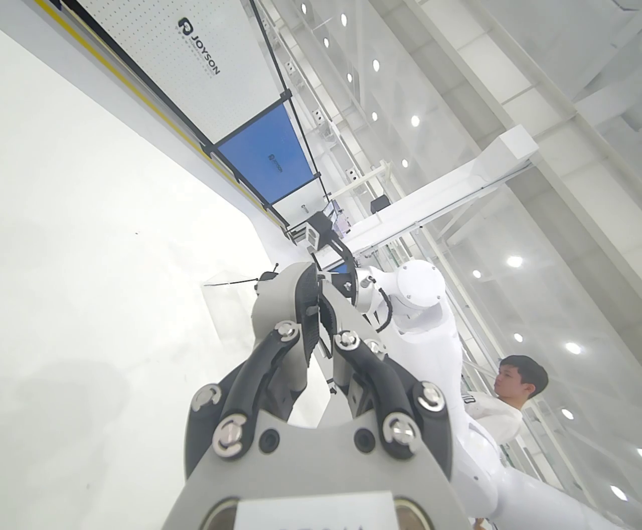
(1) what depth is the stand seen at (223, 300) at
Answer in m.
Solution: About 0.391 metres from the camera.
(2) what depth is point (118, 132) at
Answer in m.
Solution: About 0.322 metres from the camera.
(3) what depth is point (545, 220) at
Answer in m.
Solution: About 2.541 metres from the camera.
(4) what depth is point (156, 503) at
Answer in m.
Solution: About 0.164 metres from the camera.
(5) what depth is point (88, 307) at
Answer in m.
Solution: About 0.189 metres from the camera.
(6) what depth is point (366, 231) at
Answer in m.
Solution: About 3.363 metres from the camera.
